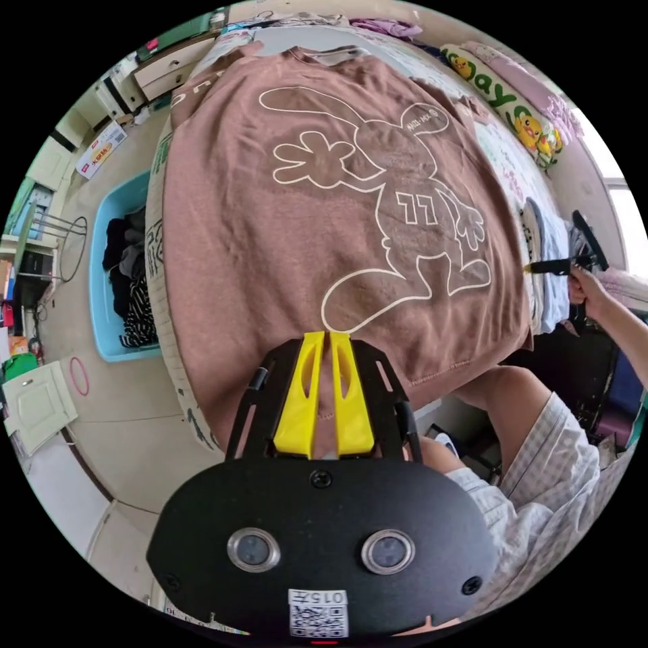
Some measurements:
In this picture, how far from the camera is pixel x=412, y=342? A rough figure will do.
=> 19 centimeters.
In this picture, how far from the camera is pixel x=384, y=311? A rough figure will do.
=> 19 centimeters.
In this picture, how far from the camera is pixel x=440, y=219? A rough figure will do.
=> 20 centimeters.
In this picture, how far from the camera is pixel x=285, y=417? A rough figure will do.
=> 7 centimeters.
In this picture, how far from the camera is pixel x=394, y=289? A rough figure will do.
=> 19 centimeters.
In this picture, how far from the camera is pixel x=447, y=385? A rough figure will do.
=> 22 centimeters.
